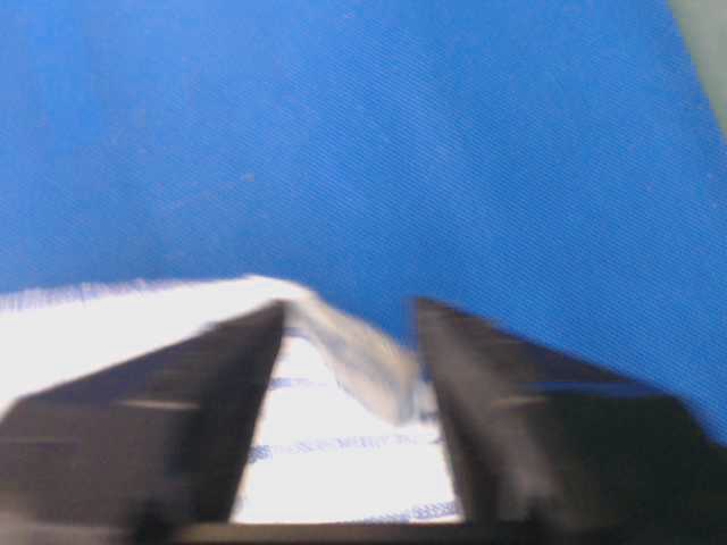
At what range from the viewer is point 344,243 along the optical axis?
240 millimetres

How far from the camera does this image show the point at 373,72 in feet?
0.84

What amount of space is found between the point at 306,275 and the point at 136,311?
55 mm

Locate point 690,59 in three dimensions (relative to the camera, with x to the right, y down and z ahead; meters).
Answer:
(0.117, -0.079, 0.262)

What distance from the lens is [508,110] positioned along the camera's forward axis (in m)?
0.26

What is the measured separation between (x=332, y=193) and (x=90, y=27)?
104 mm

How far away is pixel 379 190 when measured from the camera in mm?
245

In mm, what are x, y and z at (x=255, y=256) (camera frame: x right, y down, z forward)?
(-34, -9, 239)

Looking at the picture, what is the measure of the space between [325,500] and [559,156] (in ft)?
0.45

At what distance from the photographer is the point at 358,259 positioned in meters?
0.24

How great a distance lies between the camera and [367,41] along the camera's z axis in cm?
25.9

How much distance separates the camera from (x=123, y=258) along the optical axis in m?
0.24

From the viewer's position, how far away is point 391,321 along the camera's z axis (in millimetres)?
235

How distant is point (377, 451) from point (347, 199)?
0.268ft

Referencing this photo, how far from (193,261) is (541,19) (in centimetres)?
14.9

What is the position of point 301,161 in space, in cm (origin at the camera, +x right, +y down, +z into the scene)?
(-1.9, -4.1, 24.7)

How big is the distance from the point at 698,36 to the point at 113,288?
22.0 cm

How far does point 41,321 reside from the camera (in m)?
0.23
